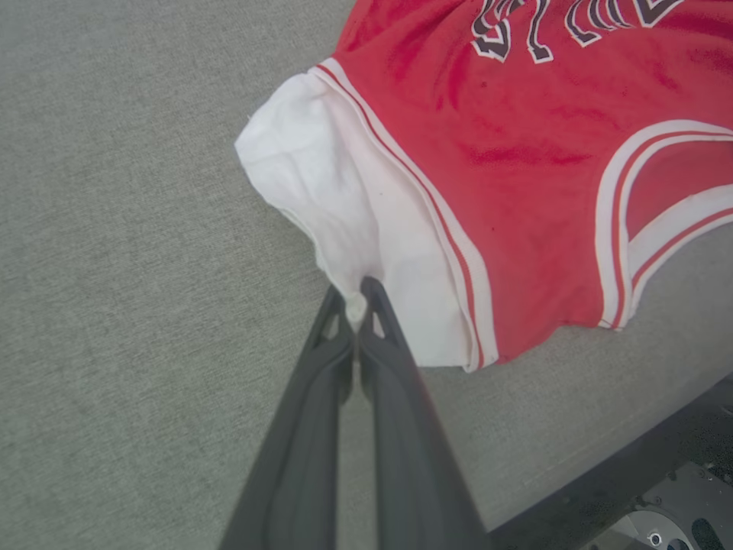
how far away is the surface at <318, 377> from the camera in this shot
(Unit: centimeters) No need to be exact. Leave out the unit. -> 7
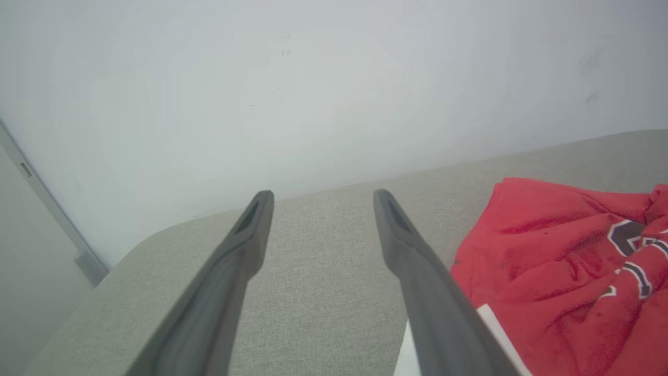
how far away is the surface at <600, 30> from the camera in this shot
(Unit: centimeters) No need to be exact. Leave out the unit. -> 56
